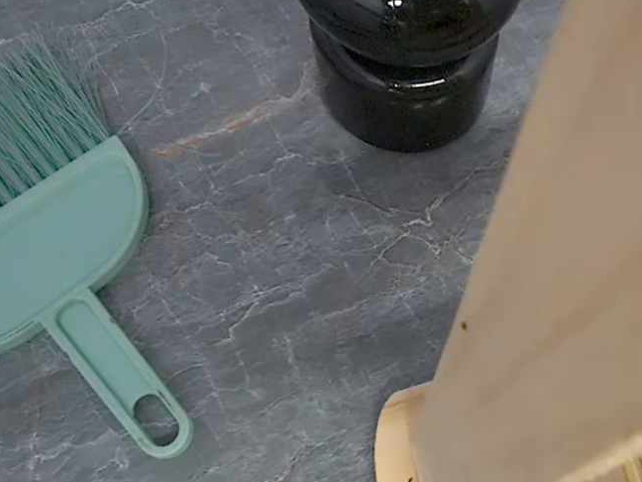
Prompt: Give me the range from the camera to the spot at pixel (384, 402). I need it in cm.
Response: 30.6 centimetres.

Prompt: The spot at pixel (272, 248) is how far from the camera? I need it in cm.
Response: 34.1 centimetres.

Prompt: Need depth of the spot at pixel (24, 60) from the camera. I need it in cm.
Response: 37.6 centimetres.

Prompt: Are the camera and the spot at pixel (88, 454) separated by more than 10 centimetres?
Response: Yes.

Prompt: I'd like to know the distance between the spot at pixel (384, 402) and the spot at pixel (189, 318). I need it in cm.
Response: 9.6 centimetres.

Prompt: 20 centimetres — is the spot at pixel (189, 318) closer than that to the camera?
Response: No.

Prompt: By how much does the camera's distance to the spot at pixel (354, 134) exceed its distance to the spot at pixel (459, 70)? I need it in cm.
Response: 5.0 centimetres.

